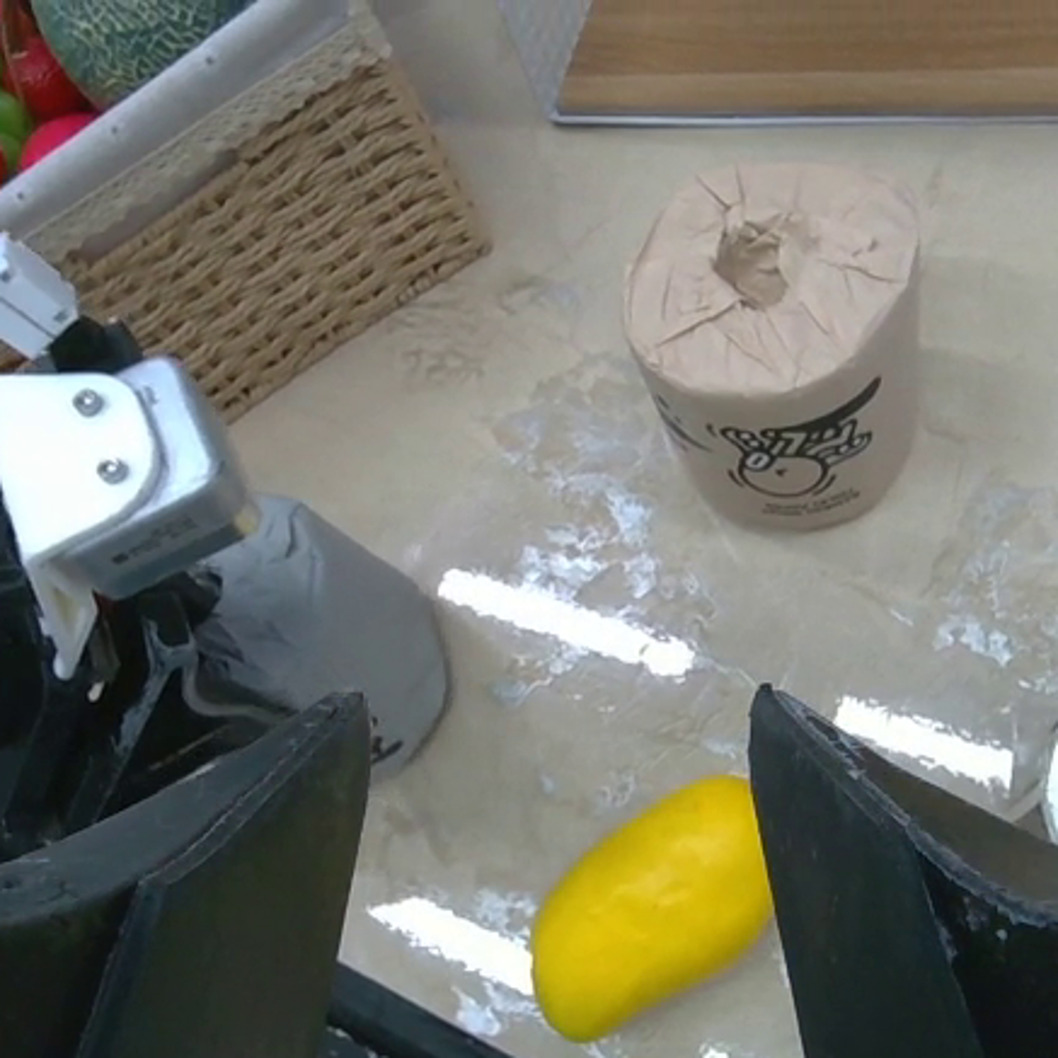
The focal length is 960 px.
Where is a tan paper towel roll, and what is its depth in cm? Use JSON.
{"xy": [773, 277], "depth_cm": 33.2}
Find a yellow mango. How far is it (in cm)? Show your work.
Pixel: (667, 901)
Edge pixels: (610, 832), (691, 984)
Span in the image = √((691 − 610)² + (984 − 832)²) = 172 px
True span ≈ 6.1 cm
Depth = focal length × true span ÷ span in the image = 960 × 6.1 ÷ 172 = 34.0 cm
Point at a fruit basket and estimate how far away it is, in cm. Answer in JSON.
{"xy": [267, 194], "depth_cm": 44.1}
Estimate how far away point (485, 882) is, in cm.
41.9
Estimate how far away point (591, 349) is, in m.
0.48
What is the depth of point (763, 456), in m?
0.36
